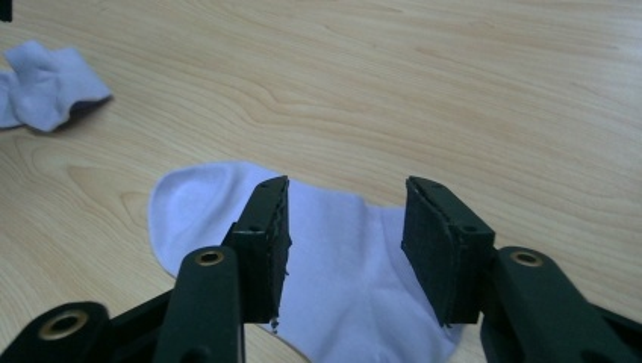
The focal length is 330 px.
Q1. Tell me how far into the scene the bunched sock at (47, 85) sits, measured from the camera. Answer in m.
A1. approximately 0.263 m

Q2. camera to the point at (453, 298) distance pls
Answer in m.
A2. approximately 0.073 m

Q3. The bunched sock at (47, 85) to the point at (524, 109), how far (m)?
A3. approximately 0.362 m

Q4. How far from the camera would you say the point at (382, 37) is (m)?
A4. approximately 0.288 m

